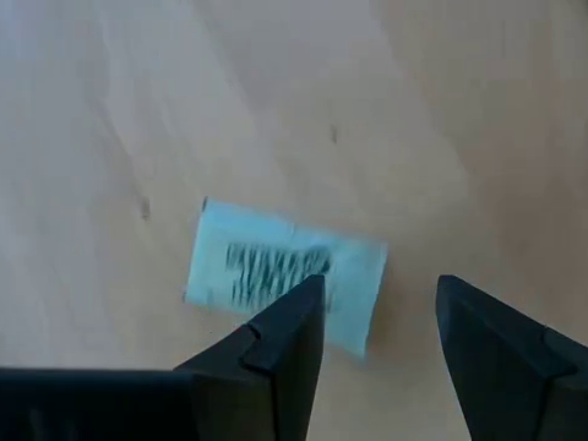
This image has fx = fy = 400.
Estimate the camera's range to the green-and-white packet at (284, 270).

about 126 mm

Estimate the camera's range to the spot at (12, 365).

about 160 mm

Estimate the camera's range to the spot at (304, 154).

about 125 mm

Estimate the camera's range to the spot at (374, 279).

about 118 mm

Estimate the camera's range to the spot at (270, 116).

about 128 mm

